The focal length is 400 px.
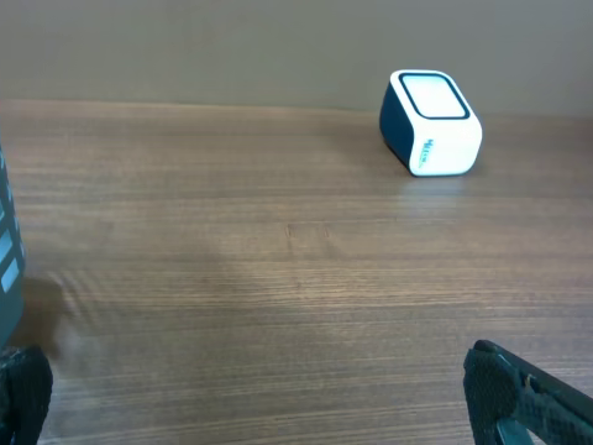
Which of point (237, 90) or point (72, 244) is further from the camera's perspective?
point (237, 90)

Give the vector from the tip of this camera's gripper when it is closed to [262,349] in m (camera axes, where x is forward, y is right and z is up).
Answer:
(0.181, -0.014, -0.053)

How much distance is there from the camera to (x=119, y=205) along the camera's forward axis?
0.378 meters

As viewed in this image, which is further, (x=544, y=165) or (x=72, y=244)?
(x=544, y=165)

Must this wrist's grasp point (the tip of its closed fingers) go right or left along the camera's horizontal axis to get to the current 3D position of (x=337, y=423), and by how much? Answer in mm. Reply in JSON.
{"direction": "right", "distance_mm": 34}

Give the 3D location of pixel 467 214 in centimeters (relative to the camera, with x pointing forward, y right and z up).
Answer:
(44.2, 18.0, 0.8)

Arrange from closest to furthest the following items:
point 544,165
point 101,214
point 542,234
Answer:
1. point 101,214
2. point 542,234
3. point 544,165

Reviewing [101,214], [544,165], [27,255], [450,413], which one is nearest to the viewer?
[450,413]

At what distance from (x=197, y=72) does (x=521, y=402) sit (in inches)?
22.45

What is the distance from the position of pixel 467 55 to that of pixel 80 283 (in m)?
0.601

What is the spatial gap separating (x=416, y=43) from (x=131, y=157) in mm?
428

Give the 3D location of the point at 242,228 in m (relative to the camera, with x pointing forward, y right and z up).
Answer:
(0.376, -0.051, -0.005)

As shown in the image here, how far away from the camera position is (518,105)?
0.683 metres

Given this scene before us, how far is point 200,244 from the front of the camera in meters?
0.351

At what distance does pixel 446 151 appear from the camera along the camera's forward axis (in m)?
0.477

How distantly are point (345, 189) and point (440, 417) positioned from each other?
253 mm

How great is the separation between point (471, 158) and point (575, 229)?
0.421 ft

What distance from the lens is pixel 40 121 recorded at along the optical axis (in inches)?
19.23

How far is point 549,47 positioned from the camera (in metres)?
0.628

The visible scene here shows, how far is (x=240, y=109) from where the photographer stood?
0.588 meters

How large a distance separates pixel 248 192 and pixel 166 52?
262mm

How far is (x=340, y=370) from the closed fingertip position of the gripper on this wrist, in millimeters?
192

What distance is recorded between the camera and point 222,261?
0.337m

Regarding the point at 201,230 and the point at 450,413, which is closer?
the point at 450,413

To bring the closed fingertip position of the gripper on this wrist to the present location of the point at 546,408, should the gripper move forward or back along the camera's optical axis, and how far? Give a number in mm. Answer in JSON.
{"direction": "back", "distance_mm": 21}

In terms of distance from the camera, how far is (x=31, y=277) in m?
0.294

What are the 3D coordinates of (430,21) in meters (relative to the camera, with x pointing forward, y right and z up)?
(0.573, 0.184, 0.279)
